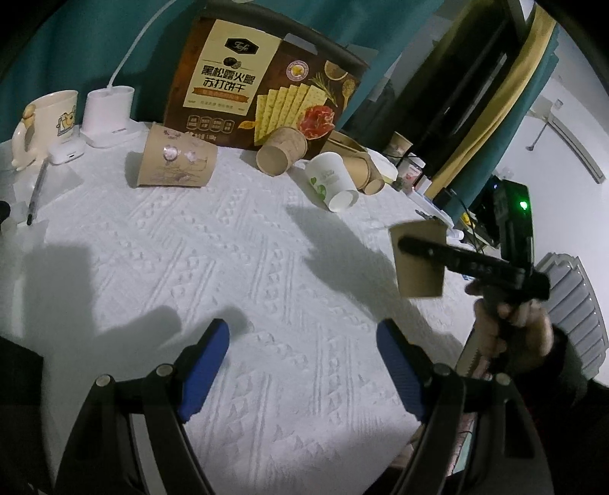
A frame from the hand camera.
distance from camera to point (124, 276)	5.9 in
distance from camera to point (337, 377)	7.2 in
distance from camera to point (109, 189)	7.4 in
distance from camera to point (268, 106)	13.2 in
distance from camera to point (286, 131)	14.0 in
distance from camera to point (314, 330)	8.2 in
